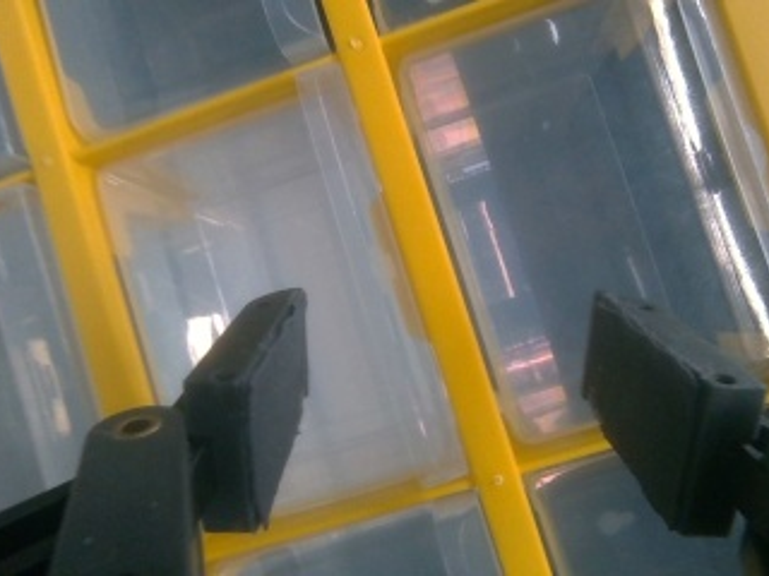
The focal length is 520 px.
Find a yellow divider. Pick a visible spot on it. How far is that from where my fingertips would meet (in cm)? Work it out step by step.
Where the fingertips would meet: pixel (439, 318), depth ≈ 11.2 cm
Yellow divider: pixel (431, 277), depth ≈ 13.8 cm
Forward = object depth - fingertip depth = 13.8 - 11.2 = 2.6 cm
Right of the fingertips ≈ 0.0 cm
Down from the fingertips ≈ -0.9 cm
Distance = √(forward² + right² + down²) = √(2.6² + 0.0² + (-0.9)²) = 2.8 cm
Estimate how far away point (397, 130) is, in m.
0.14
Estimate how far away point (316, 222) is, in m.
0.15
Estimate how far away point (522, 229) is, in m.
0.14
